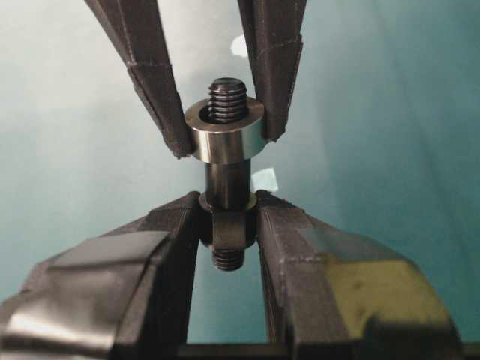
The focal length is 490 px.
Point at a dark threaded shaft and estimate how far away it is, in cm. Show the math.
Pixel: (227, 104)
Endpoints: (226, 77), (228, 122)
Span in pixels = √((228 − 226)² + (122 − 77)²) = 45 px
Actual span ≈ 1.2 cm
Depth = focal length × actual span ÷ span in pixels = 490 × 1.2 ÷ 45 = 13.1 cm
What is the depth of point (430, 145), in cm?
23.1
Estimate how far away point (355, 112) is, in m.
0.245
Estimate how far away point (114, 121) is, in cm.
27.0
